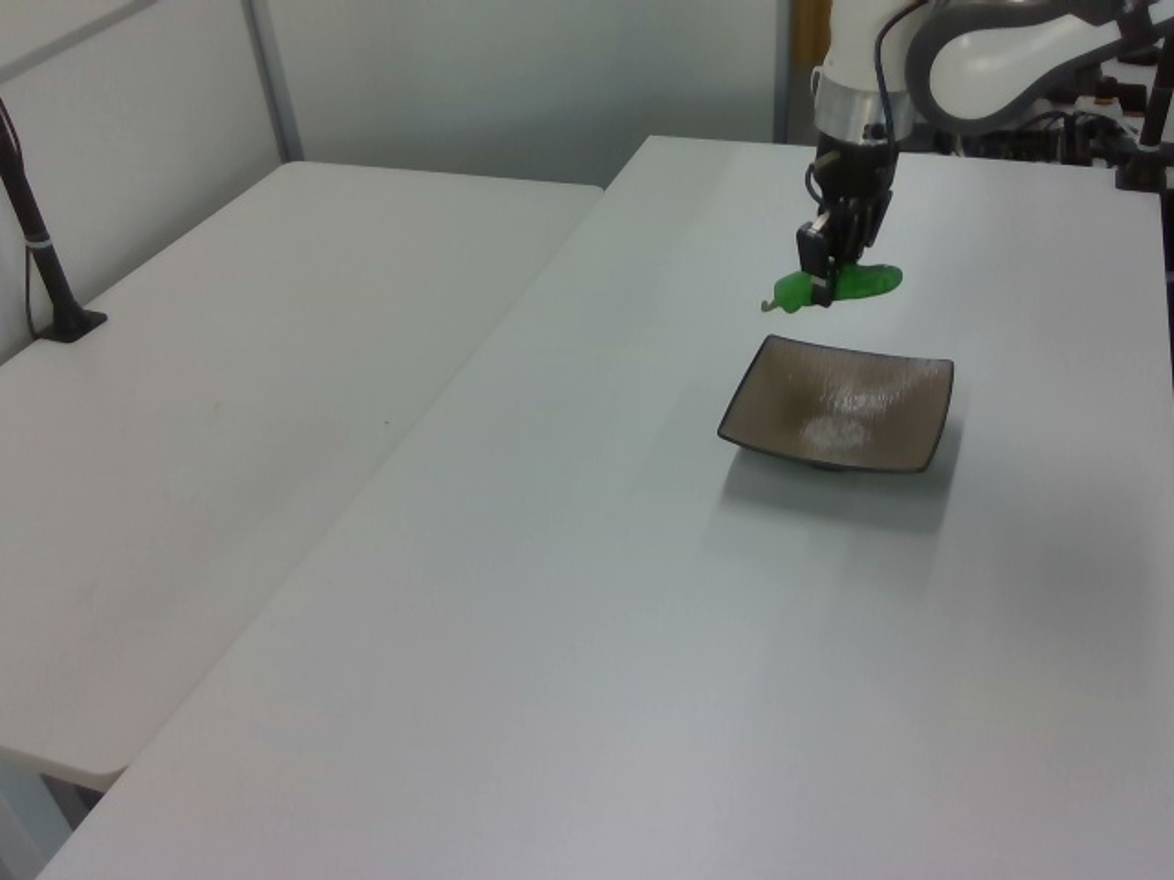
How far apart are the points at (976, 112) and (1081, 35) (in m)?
0.087
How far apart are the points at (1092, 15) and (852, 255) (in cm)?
35.4
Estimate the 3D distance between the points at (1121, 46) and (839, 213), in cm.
28.8
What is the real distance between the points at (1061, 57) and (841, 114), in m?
0.203
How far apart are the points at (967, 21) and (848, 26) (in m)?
0.128
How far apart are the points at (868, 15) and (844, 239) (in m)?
0.217
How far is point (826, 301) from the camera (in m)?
1.126
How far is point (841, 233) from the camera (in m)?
1.072
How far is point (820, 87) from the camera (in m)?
1.004
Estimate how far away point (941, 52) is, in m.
0.849
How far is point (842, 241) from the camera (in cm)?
107.6
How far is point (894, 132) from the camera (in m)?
0.993
